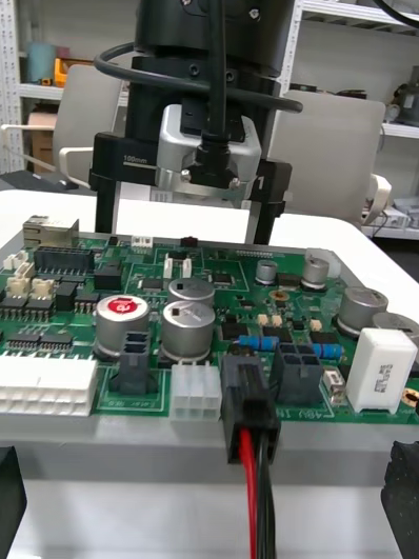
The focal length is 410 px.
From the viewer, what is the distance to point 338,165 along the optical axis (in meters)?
1.780

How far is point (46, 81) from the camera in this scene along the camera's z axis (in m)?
2.450

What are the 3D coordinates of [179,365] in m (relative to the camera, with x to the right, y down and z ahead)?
(-0.009, 0.027, 0.128)

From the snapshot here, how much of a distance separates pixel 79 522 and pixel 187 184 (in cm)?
11.5

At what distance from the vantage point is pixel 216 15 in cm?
13.8

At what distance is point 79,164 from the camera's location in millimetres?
1529

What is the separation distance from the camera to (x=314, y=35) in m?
2.707

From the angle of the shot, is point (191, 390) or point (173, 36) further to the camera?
point (173, 36)

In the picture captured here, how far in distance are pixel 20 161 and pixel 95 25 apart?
1.031 meters

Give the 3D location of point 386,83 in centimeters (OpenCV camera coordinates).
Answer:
(125.9, -139.3, 286.6)

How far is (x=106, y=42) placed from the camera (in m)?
2.614

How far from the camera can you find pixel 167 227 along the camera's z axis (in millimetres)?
705

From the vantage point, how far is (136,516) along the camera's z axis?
0.123 meters

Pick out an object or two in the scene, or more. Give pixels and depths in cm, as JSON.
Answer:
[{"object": "white connector", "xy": [194, 395], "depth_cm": 11.6}]

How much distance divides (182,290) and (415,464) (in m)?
0.093

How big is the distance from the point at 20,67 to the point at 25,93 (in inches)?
9.21

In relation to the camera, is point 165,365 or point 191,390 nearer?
point 191,390
